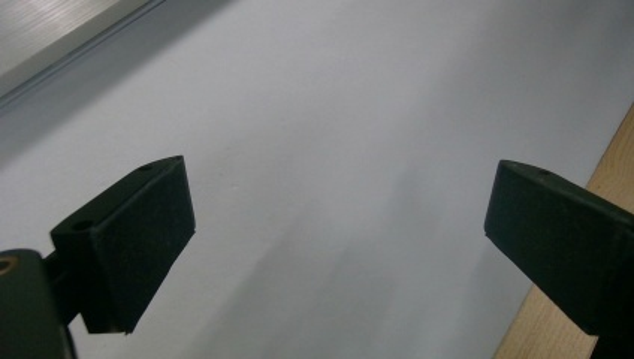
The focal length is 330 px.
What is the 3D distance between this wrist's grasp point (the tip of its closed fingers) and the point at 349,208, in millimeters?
33

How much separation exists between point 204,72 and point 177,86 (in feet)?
0.056

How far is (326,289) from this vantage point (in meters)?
0.127

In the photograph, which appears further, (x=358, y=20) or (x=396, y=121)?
(x=358, y=20)

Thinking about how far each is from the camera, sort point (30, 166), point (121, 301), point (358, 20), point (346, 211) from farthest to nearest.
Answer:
point (358, 20) → point (30, 166) → point (346, 211) → point (121, 301)

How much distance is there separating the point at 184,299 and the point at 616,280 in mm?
131

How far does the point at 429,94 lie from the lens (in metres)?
0.171

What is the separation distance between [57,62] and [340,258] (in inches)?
7.91

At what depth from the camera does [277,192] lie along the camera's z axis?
149mm

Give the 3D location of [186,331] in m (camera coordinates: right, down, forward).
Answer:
(-0.050, 0.057, 0.122)

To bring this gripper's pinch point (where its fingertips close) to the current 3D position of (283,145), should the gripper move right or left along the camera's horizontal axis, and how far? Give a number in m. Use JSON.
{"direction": "left", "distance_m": 0.027}

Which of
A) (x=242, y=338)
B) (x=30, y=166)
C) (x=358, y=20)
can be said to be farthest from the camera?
(x=358, y=20)

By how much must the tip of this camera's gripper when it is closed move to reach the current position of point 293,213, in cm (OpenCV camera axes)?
(-2.0, 1.3, 3.2)

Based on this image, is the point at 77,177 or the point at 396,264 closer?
the point at 396,264

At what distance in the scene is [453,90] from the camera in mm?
172

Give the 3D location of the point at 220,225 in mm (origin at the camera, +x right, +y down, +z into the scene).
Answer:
(-42, 20, 142)

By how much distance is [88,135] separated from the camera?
17.1cm

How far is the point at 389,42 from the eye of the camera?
7.57 inches

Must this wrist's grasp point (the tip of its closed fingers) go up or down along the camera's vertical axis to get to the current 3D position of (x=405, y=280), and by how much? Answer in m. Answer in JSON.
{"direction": "down", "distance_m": 0.037}

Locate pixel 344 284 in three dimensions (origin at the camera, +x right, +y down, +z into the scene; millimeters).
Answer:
(11, 41, 127)

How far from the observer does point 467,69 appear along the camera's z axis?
17.9 centimetres

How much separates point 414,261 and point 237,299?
7.2cm

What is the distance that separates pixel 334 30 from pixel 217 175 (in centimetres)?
11.7

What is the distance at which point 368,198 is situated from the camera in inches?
5.69

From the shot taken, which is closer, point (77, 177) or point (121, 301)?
point (121, 301)

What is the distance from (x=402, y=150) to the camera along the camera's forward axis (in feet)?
0.511

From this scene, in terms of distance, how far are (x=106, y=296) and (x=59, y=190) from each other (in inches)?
4.76
